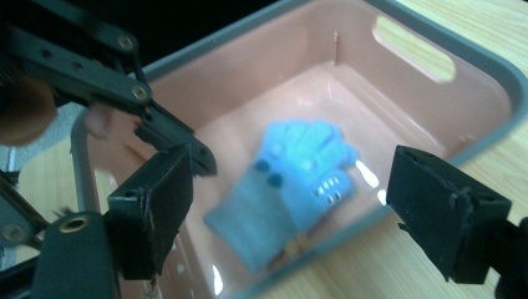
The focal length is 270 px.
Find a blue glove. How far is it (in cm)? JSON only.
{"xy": [293, 181], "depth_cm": 22.3}
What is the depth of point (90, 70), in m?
0.104
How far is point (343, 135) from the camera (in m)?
0.256
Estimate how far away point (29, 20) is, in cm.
8.5
